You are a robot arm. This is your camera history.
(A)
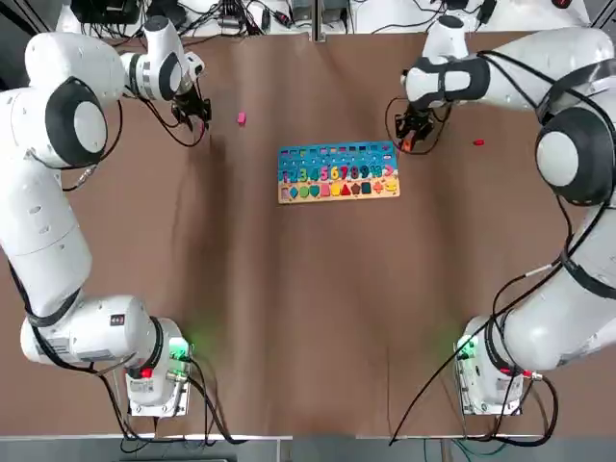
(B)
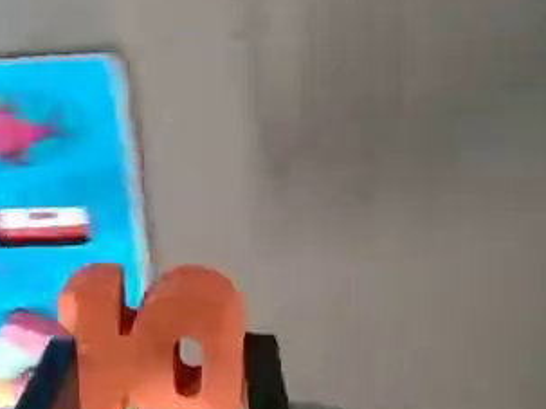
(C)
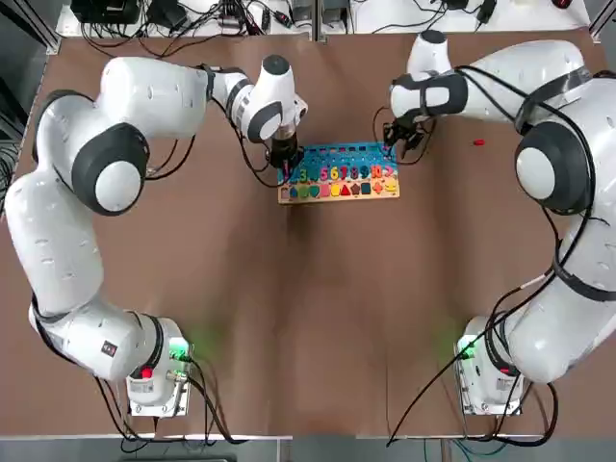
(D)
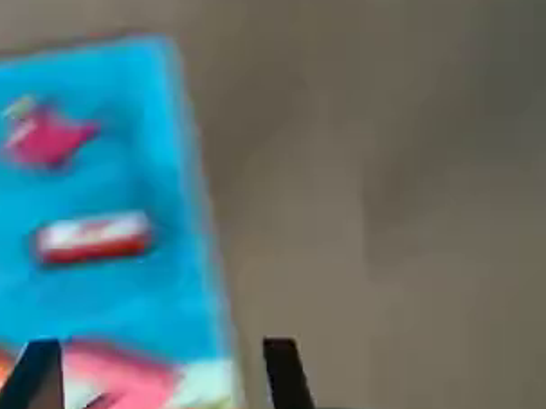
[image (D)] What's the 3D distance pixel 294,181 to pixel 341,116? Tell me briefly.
Approximately 22 millimetres.
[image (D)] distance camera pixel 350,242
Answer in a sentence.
It's roughly 199 millimetres from the lens.
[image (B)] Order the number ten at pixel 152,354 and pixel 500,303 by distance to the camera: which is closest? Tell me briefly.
Going with the number ten at pixel 152,354.
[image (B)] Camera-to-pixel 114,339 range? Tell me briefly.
Somewhere near 145 millimetres.
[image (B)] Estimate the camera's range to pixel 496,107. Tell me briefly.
About 200 millimetres from the camera.
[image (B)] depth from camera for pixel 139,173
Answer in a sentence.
Pixel 139,173 sits about 207 millimetres away.
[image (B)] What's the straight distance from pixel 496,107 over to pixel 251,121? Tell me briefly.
About 69 millimetres, straight-line.
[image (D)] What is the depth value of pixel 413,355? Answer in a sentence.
Pixel 413,355 sits about 215 millimetres away.
